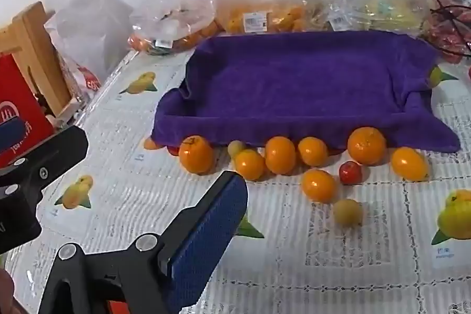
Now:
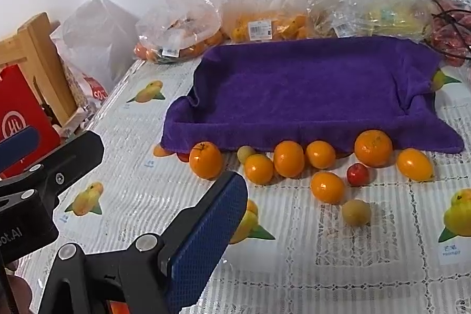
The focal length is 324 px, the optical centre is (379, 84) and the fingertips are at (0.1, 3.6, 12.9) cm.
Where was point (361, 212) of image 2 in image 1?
[353, 212]
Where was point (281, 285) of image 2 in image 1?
[270, 285]
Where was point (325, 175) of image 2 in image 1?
[316, 172]
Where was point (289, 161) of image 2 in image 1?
[281, 157]
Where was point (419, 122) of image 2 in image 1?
[415, 120]
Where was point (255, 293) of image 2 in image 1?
[243, 292]
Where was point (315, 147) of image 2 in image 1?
[307, 143]
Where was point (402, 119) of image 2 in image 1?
[398, 116]
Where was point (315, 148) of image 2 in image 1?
[307, 144]
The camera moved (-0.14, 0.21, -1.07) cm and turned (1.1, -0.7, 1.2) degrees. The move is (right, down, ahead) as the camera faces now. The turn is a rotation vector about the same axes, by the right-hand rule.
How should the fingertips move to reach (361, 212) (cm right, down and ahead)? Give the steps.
In image 1: (353, 212)
Lens distortion: small
Corrected for the turn = (353, 212) rotated by (-1.1, 0.7, -1.2) degrees = (360, 220)
Parallax in y = 220 - 212 = 8 px, too small to triangulate
Depth by eye ≈ 29.5 cm
Right of the camera ≈ -1.7 cm
Down from the camera ≈ 12.3 cm
Offset = (right, down, depth) - fingertips = (-1.7, 12.3, 29.5) - (0.1, 3.6, 12.9) = (-1.8, 8.7, 16.6) cm
Between the fingers? no
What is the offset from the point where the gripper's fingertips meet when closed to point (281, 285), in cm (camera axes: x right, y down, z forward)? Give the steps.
In image 1: (270, 285)
Lens distortion: too large to triangulate
Depth by eye ≈ 24.2 cm
Right of the camera ≈ -8.9 cm
Down from the camera ≈ 18.1 cm
Offset = (right, down, depth) - fingertips = (-8.9, 18.1, 24.2) - (0.1, 3.6, 12.9) = (-9.0, 14.5, 11.3) cm
Between the fingers? no
